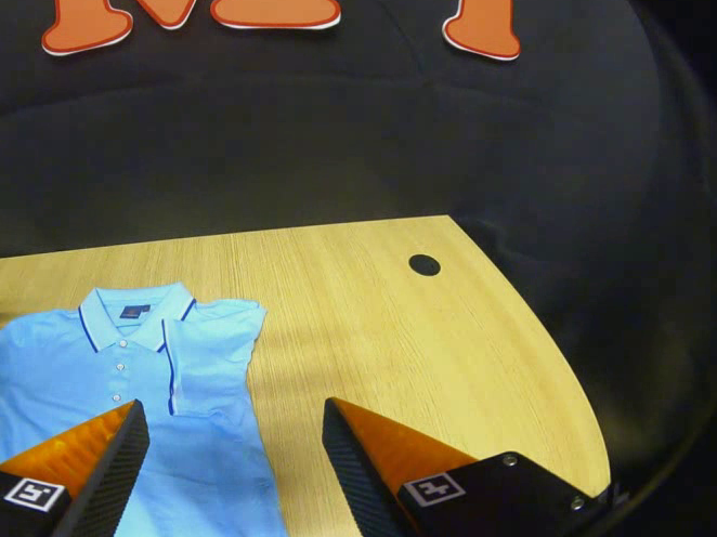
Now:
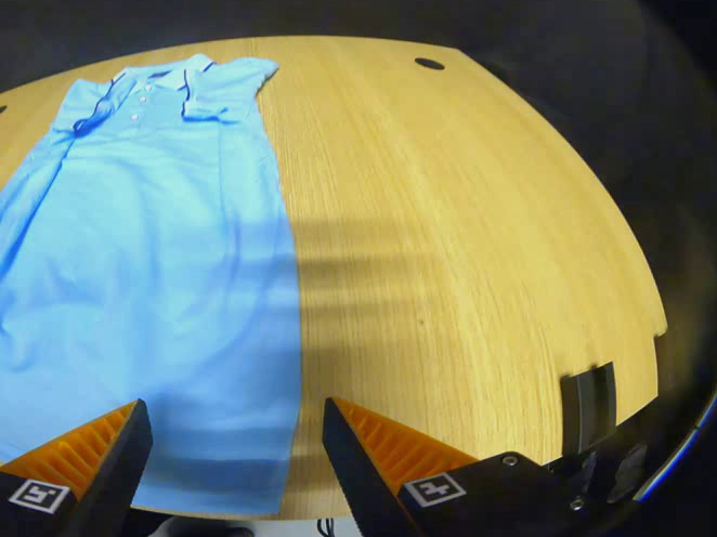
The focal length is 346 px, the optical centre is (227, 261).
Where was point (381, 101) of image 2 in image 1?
[381, 365]
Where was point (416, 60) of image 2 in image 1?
[410, 260]
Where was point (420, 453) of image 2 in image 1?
on the gripper
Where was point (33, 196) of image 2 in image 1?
hidden
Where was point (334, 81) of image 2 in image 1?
[330, 334]
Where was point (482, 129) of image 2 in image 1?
[481, 380]
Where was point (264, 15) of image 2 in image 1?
[245, 207]
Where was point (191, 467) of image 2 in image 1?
out of view
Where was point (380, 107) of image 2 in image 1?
[380, 379]
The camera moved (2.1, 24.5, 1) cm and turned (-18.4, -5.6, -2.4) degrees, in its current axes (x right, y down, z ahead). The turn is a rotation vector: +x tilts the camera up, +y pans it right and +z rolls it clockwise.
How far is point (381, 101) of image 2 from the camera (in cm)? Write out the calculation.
In image 1: (381, 365)
Lens distortion: too large to triangulate
Estimated depth ≈ 34.3 cm
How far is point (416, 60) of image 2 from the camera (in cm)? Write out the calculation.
In image 1: (410, 260)
Lens distortion: too large to triangulate
Estimated depth ≈ 41.9 cm
